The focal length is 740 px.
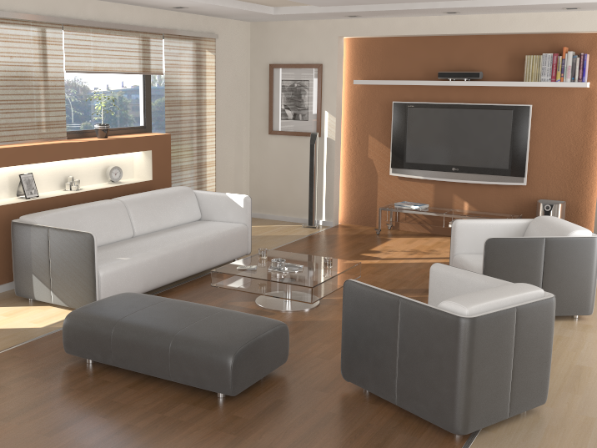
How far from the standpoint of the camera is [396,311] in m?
3.96

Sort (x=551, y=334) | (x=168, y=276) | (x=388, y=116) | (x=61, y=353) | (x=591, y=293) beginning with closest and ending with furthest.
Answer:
(x=551, y=334), (x=61, y=353), (x=591, y=293), (x=168, y=276), (x=388, y=116)

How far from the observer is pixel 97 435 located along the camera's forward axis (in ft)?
12.2

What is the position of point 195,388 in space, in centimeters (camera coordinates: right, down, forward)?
(-60, 96, 432)

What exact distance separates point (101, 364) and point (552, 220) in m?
3.66

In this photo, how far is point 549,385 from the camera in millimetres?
4483

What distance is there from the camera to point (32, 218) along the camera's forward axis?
18.9 feet

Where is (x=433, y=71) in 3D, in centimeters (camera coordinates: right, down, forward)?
(156, -177, 862)

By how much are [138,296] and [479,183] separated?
4.91 m

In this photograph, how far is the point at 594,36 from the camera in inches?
306

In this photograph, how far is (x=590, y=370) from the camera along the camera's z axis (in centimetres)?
473

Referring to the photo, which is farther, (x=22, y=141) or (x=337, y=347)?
(x=22, y=141)

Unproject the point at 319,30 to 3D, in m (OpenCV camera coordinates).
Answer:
(0.26, -2.34, 8.93)

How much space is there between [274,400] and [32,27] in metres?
4.01

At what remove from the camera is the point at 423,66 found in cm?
866

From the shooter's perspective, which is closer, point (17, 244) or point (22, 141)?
point (17, 244)

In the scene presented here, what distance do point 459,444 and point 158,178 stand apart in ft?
16.4

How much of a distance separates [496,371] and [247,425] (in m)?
1.31

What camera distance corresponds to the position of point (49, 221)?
5.84 m

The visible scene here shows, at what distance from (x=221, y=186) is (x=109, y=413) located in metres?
5.40

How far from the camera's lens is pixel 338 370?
4.63 m

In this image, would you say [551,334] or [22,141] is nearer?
[551,334]

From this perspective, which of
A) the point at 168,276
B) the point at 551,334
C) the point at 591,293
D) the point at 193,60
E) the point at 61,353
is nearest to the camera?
the point at 551,334
